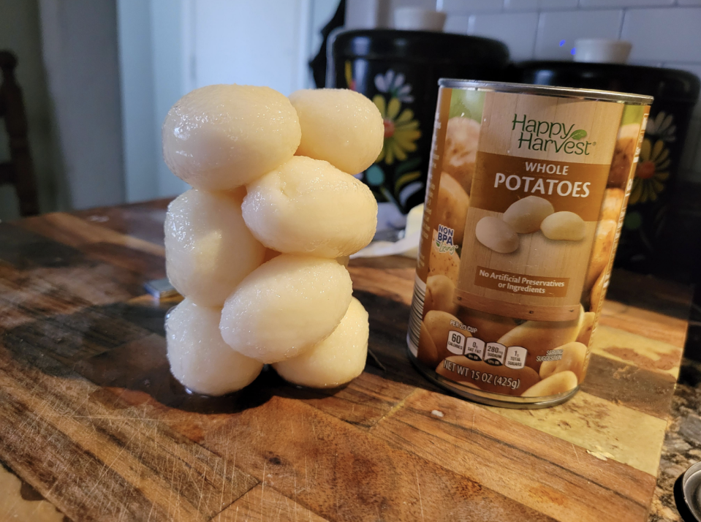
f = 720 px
Depth of the white potato at x=229, y=134 from the viewer? 9.3 inches
Depth of the potato can lid at x=547, y=91 from the viewer? 10.0 inches
Depth of the point at x=531, y=313 from the viewer? 10.8 inches
Depth of the can of potatoes from the viewer? 10.5 inches
Depth of the point at x=484, y=432 from the viewer? 10.5 inches
Depth of the point at x=475, y=304 from the viewer? 11.0 inches
What depth does the camera see the point at x=264, y=419 at? 10.4 inches
In three-dimensional space, how far apart are the point at x=484, y=432 and the white potato at x=229, y=134? 5.6 inches
